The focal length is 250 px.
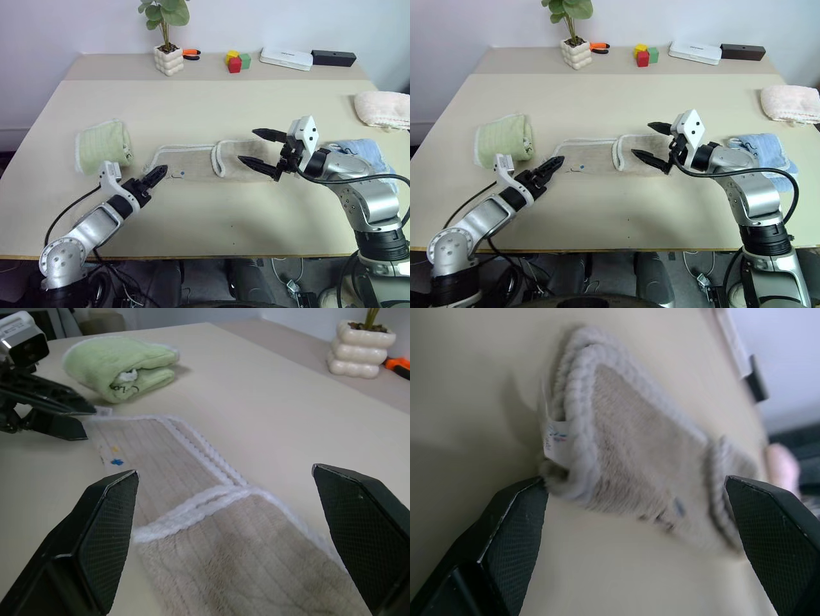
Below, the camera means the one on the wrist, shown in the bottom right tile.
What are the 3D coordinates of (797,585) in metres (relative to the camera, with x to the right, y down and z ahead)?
(0.045, 0.030, 0.061)

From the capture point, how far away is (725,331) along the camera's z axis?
590mm

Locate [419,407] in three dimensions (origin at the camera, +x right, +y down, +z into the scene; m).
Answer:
(-0.054, -0.015, 0.070)

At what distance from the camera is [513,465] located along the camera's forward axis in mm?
88

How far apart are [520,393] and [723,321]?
63.3 centimetres

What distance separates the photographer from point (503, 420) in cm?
8.8

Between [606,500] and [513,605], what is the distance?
4.8 cm

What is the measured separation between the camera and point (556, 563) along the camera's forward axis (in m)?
0.089

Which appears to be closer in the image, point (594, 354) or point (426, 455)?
point (426, 455)

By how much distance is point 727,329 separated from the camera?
0.586m

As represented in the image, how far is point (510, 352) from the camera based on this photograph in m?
0.096

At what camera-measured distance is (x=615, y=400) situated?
13.1 centimetres

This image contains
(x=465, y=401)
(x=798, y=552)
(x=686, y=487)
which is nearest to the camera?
(x=798, y=552)

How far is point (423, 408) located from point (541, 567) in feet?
0.195

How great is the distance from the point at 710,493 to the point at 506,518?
0.628ft

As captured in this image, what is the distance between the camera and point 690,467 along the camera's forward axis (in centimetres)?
20.2

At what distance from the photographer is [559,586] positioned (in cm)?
8.8

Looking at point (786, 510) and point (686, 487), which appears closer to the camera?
point (786, 510)

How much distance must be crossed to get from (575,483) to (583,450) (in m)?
0.012

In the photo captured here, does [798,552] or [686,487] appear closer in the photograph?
[798,552]

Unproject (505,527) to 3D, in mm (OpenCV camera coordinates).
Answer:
(-27, 16, 64)

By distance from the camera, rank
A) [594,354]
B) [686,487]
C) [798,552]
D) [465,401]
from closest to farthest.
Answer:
1. [798,552]
2. [465,401]
3. [594,354]
4. [686,487]

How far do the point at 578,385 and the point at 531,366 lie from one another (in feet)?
0.065
